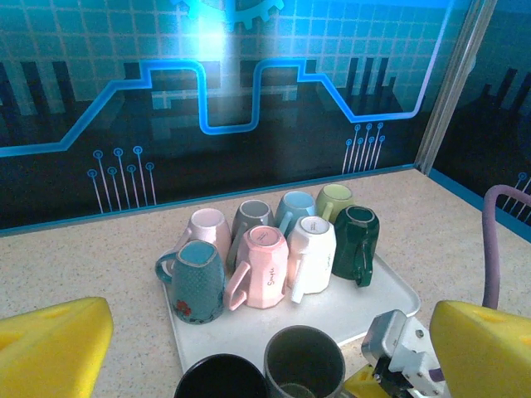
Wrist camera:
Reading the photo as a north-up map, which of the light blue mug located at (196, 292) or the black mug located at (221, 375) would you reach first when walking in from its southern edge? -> the black mug
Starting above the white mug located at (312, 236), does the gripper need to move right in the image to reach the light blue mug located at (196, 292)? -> no
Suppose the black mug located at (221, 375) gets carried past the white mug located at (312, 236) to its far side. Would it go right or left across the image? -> right
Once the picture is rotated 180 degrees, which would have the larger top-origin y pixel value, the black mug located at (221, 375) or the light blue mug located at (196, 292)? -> the light blue mug
